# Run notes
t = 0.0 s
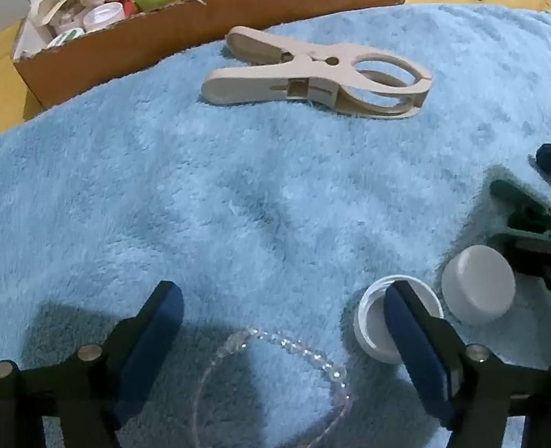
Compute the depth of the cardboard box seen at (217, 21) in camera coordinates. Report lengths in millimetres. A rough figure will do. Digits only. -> 163
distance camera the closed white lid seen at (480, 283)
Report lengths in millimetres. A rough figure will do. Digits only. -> 109
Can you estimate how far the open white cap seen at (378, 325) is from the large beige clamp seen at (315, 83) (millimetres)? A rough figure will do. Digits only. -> 111
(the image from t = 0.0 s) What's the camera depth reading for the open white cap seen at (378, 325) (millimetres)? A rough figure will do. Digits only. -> 114
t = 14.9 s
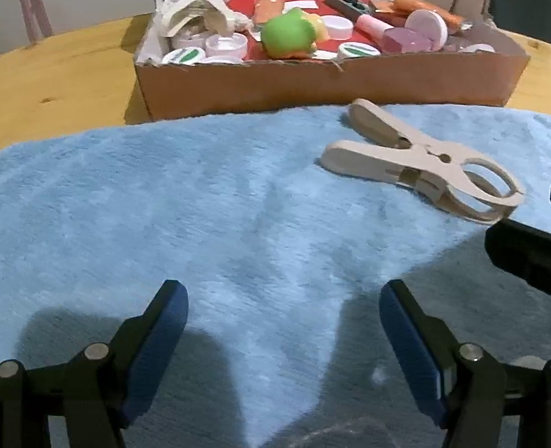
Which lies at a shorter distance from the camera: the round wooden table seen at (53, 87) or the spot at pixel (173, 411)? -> spot at pixel (173, 411)
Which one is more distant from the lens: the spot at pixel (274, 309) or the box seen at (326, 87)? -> box seen at (326, 87)
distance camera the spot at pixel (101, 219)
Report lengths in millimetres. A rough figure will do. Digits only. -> 154
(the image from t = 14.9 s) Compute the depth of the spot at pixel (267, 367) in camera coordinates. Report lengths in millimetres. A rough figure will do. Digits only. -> 121
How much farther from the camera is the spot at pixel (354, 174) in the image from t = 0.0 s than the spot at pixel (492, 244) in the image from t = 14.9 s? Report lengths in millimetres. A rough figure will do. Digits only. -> 42
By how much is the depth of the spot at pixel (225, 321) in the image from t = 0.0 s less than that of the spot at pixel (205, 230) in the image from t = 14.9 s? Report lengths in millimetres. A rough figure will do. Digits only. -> 34
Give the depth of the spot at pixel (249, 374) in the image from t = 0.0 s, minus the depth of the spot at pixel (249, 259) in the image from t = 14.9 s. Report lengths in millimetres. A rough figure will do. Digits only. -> -35
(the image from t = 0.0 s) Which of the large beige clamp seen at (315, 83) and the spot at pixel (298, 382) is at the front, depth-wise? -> spot at pixel (298, 382)
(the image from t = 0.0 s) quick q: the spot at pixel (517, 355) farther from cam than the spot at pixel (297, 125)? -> No
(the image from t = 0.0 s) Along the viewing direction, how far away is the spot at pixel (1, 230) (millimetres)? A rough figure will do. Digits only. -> 131
